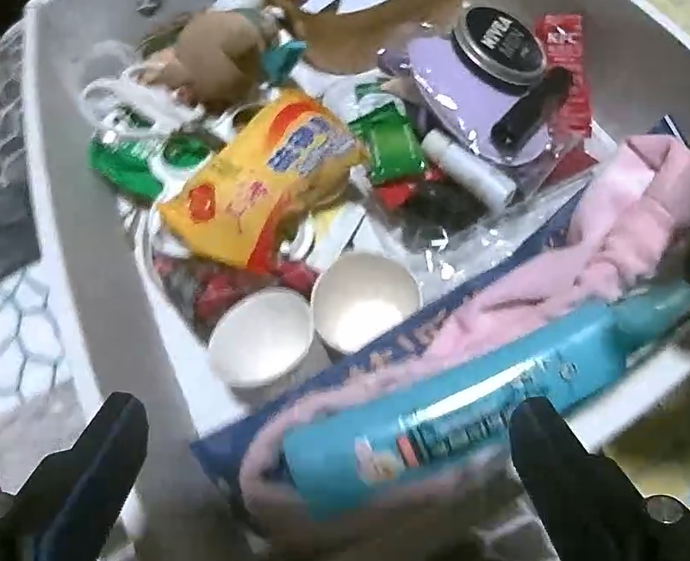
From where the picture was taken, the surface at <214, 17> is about 26.4 cm away.
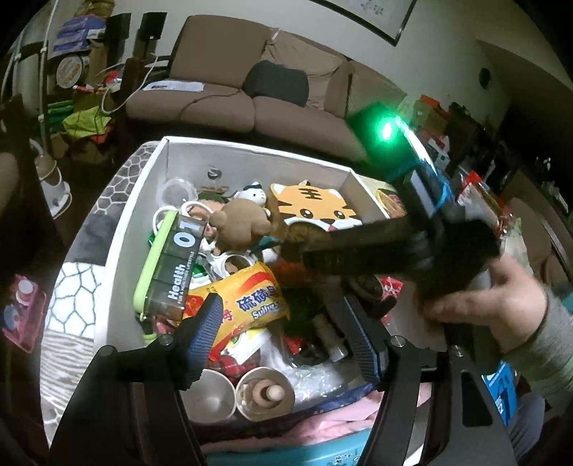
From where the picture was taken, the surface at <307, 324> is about 21.2 cm away.
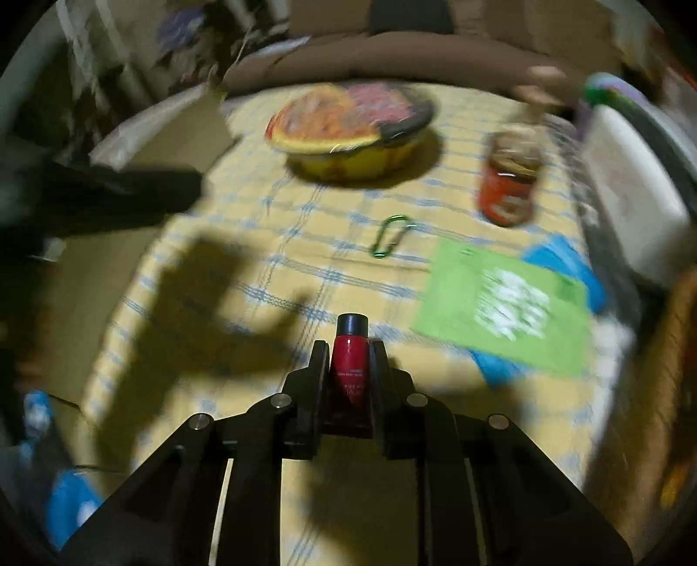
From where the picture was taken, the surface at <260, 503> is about 3.9 cm away.
